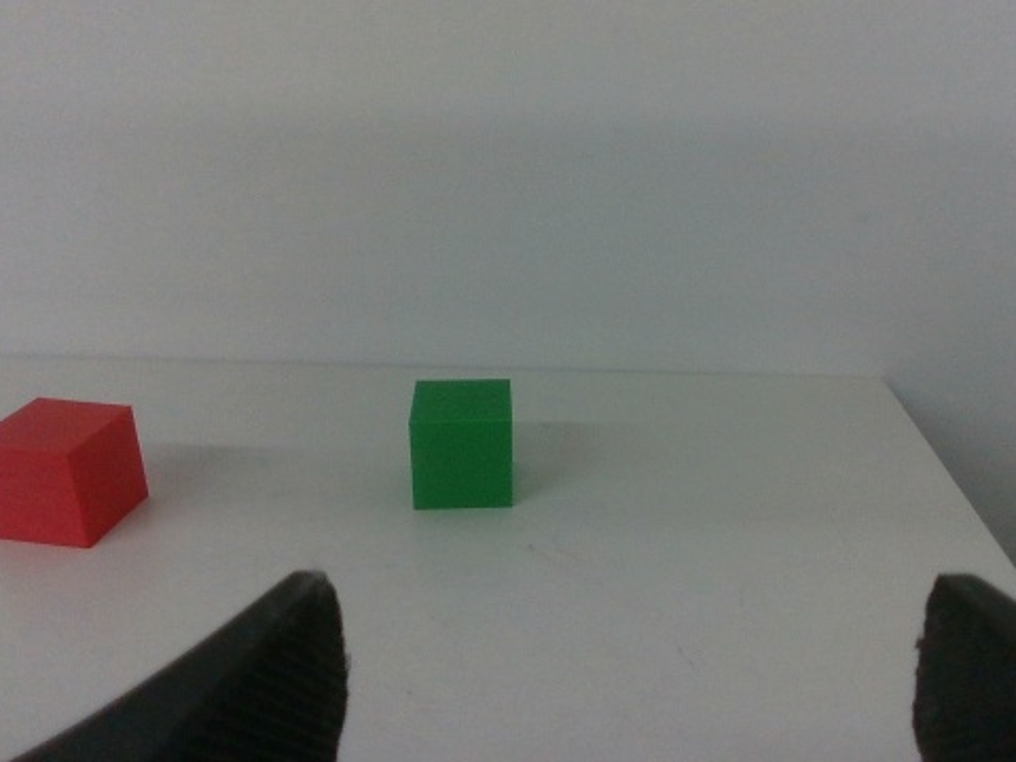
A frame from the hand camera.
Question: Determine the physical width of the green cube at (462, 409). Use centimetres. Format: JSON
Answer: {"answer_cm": 4.9}

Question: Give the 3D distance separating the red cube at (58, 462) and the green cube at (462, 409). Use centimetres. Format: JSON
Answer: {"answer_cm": 18.5}

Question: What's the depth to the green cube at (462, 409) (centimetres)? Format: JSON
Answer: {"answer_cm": 48.9}

